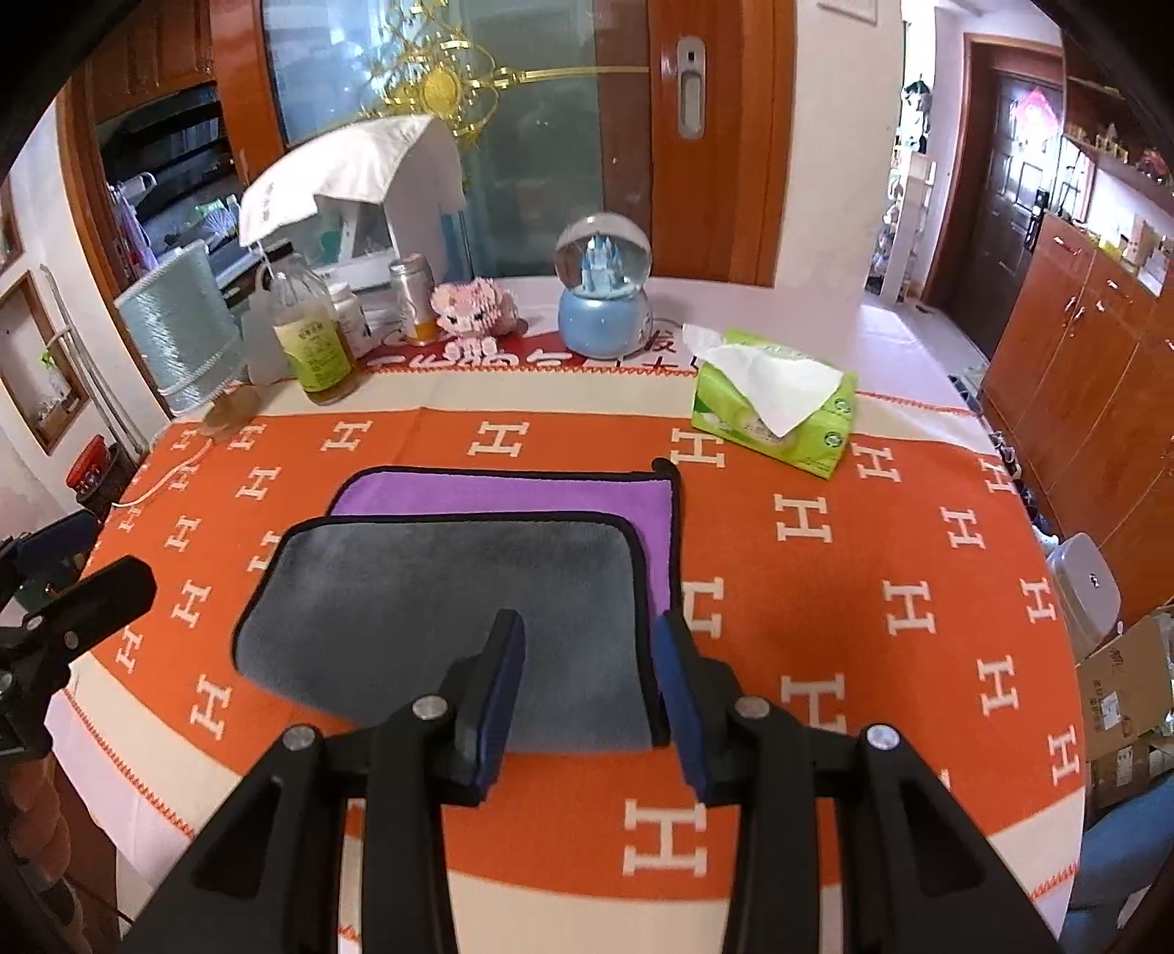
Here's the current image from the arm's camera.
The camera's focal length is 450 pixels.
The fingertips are 14.3 centimeters off the table.
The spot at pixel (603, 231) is 13.8 centimeters above the table.
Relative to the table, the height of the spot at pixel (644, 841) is 0.0 centimeters.
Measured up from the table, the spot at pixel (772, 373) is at 7.0 centimeters.
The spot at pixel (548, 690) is 2.0 centimeters above the table.
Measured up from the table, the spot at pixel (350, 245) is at 13.5 centimeters.
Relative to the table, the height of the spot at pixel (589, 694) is 2.4 centimeters.
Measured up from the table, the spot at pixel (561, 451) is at 0.0 centimeters.
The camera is 26.7 centimeters above the table.
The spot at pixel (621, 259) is 10.5 centimeters above the table.
